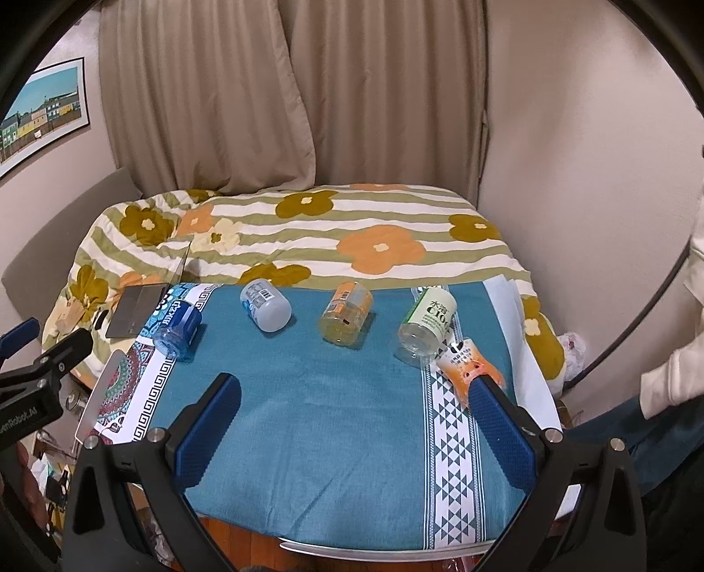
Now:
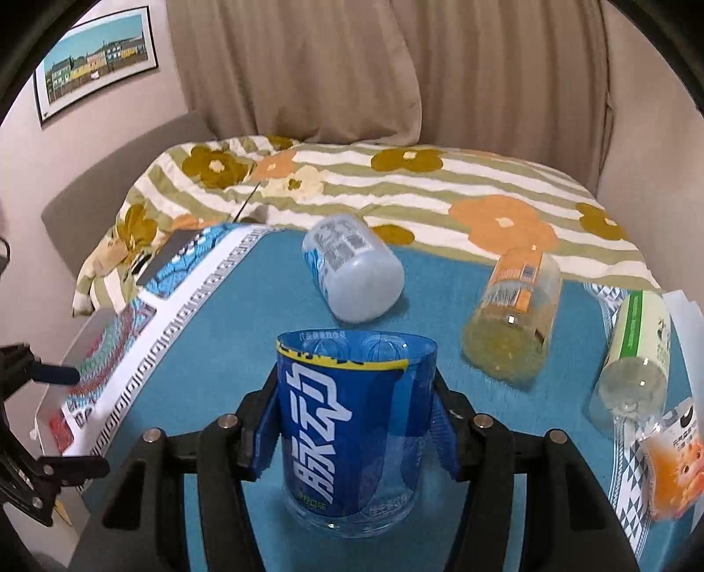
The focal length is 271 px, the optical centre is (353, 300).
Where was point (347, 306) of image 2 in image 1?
[266, 325]
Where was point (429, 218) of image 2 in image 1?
[322, 255]
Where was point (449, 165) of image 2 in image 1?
[338, 205]
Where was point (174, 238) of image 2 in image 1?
[125, 294]
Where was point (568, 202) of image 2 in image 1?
[442, 217]
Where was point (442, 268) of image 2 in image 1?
[314, 297]
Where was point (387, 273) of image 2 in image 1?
[282, 308]
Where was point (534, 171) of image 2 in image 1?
[413, 195]
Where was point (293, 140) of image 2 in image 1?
[209, 191]
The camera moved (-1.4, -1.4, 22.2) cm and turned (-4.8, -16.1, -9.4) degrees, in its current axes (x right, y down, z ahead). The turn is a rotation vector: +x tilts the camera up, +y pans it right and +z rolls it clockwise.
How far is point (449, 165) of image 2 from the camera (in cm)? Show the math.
Match in image 1: (338, 205)
Lens distortion: too large to triangulate
Depth by eye ≈ 78.0 cm
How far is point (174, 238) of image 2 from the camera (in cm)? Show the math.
Match in image 1: (125, 294)
Lens distortion: too large to triangulate
Depth by eye ≈ 70.8 cm
